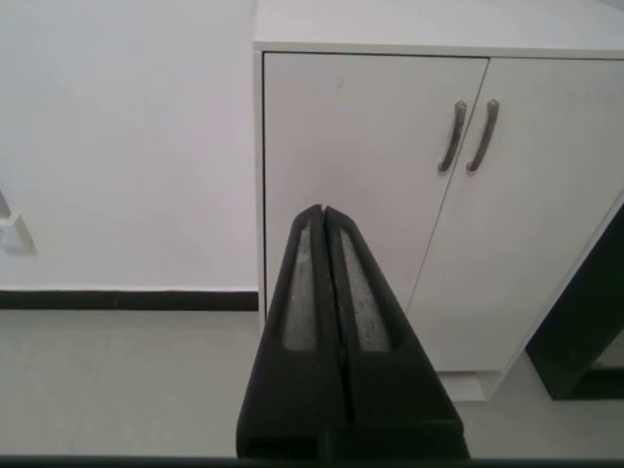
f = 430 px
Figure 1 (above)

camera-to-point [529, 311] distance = 768mm
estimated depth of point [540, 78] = 490mm
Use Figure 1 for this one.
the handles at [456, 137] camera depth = 515mm
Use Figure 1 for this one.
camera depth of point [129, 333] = 1042mm
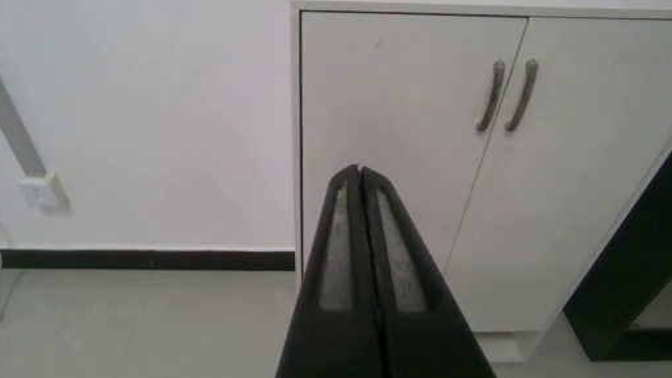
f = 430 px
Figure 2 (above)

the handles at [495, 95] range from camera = 509mm
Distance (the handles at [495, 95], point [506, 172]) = 135mm
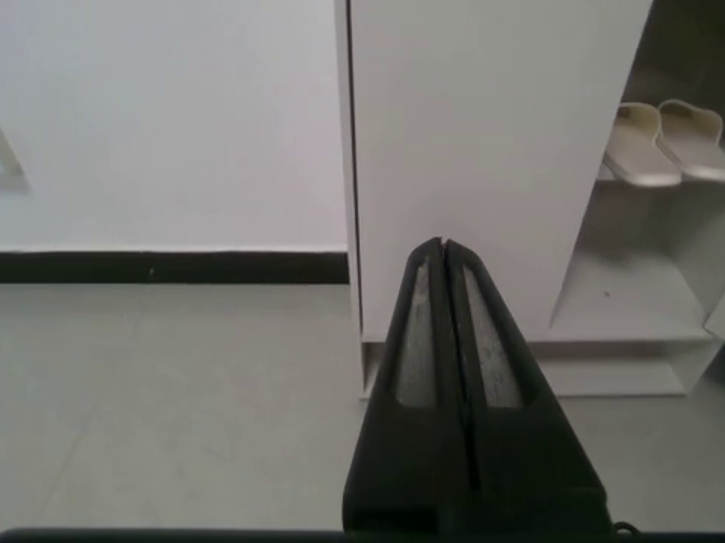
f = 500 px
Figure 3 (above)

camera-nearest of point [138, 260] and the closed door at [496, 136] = The closed door at [496, 136]
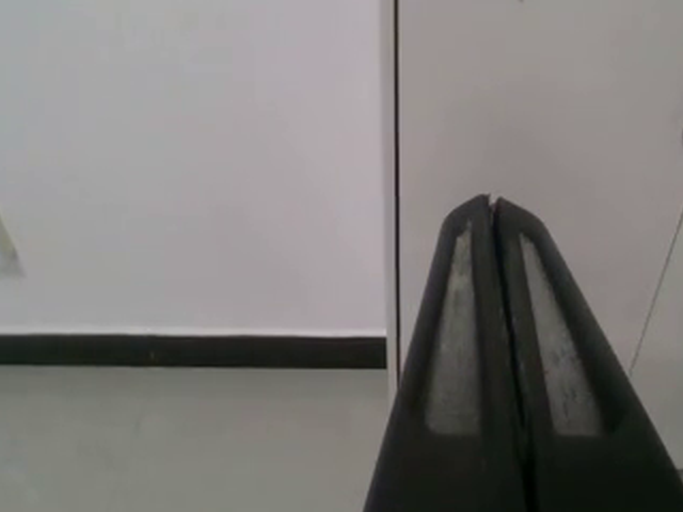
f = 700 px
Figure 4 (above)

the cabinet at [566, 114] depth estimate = 500mm
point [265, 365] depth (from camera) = 1143mm
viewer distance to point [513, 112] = 501mm
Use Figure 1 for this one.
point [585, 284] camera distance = 893mm
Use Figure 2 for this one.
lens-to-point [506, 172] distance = 599mm
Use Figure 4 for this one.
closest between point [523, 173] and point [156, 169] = Point [523, 173]
